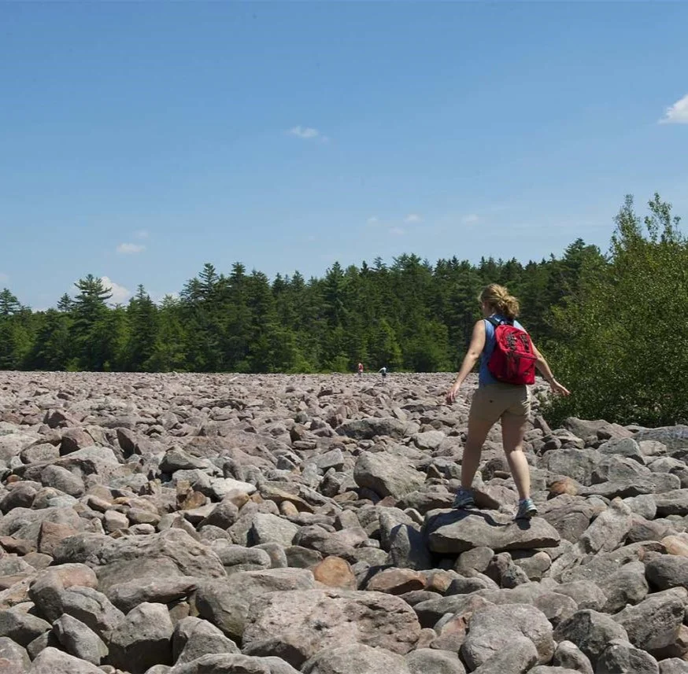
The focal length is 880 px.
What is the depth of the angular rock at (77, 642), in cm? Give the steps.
Endpoints: (53, 622), (105, 658)
Real span: about 35.5 cm
Span in pixels = sqrt((105 - 53)^2 + (658 - 622)^2) = 63 px
Depth = focal length * real span / span in pixels = 880 * 35.5 / 63 = 495.9 cm
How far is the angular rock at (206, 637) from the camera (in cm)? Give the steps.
Endpoints: (172, 648), (239, 648)
Real span: about 37.0 cm
Span in pixels = 239 - 172 = 67 px
Depth = focal length * real span / span in pixels = 880 * 37.0 / 67 = 486.0 cm
